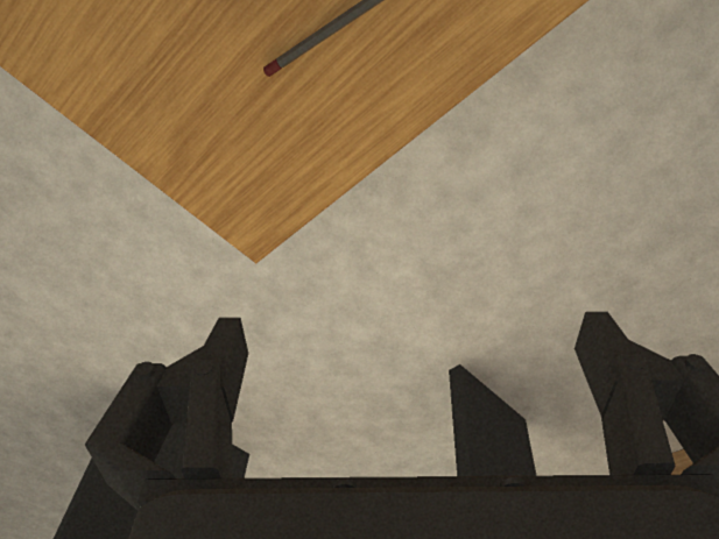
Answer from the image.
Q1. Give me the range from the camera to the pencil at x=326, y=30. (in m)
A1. The pencil at x=326, y=30 sits about 0.36 metres away.

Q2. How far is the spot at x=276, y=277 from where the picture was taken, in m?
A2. It's roughly 1.31 metres from the lens.

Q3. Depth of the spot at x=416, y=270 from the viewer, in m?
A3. About 1.27 metres from the camera.

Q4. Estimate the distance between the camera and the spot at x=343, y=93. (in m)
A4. 0.40 metres, roughly.

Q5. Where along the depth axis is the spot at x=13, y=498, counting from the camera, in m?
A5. Close to 2.06 metres.

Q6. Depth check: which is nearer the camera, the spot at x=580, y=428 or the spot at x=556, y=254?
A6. Going with the spot at x=556, y=254.

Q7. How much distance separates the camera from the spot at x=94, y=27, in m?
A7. I'd say 0.38 metres.

